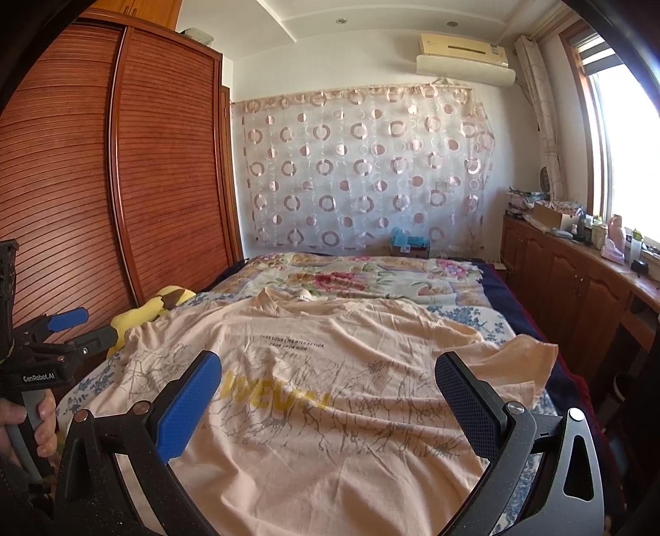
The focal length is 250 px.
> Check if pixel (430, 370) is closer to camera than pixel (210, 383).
no
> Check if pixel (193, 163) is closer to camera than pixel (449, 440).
no
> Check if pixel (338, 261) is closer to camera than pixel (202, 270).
no
